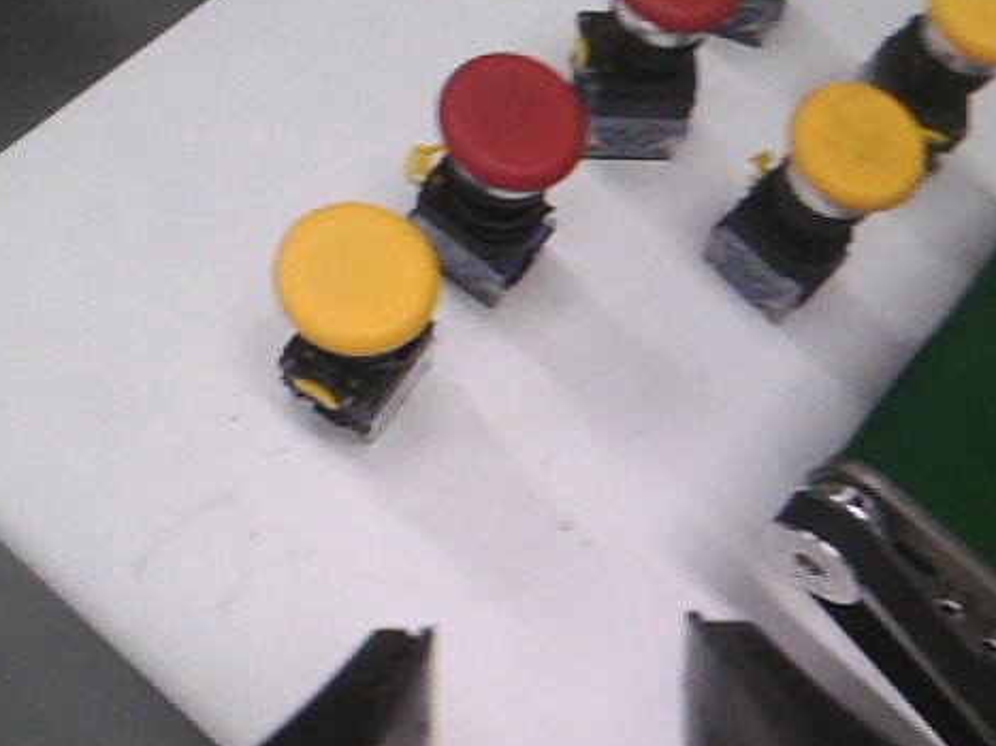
1. If a pointer landed on the yellow button at pixel <359, 280> when it was meant for the red button at pixel <510, 120>, which direction would correct it, right or left?
Right
2. If the red button at pixel <510, 120> and the yellow button at pixel <359, 280> traded places, would the yellow button at pixel <359, 280> end up to the left or right of the red button at pixel <510, 120>?
Right
3. Scanning the photo from top to bottom, which of the yellow button at pixel <359, 280> or the red button at pixel <510, 120> would you reach first?
The red button
